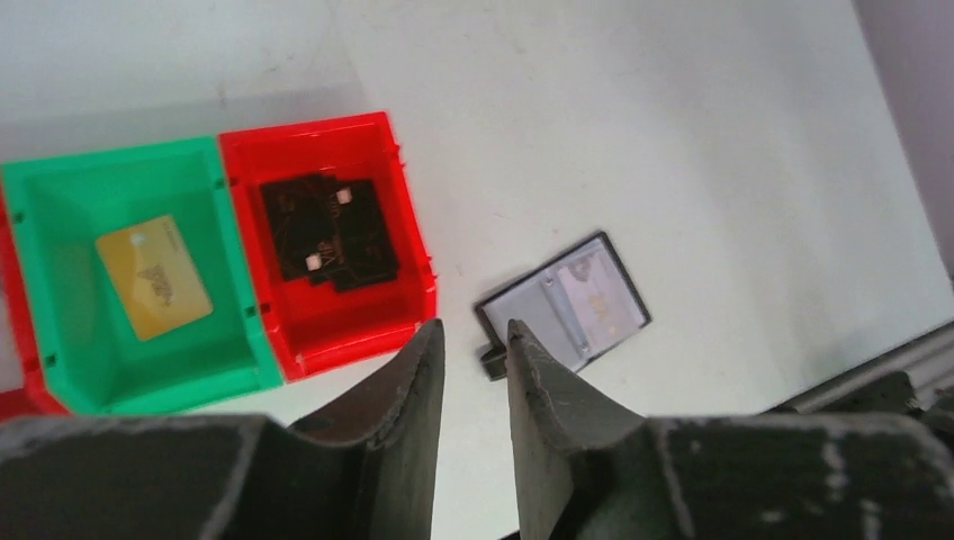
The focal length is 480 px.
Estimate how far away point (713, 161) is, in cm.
54.1
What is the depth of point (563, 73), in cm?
50.1
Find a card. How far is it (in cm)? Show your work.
Position in the image: (144, 253)
Endpoints: (132, 226), (177, 328)
Span in the image = √((177 - 132)² + (328 - 226)²) = 111 px
Actual span ≈ 8.6 cm
Distance from the camera = focal length · actual span / span in the image = 480 · 8.6 / 111 = 37.2 cm
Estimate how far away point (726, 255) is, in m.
0.53
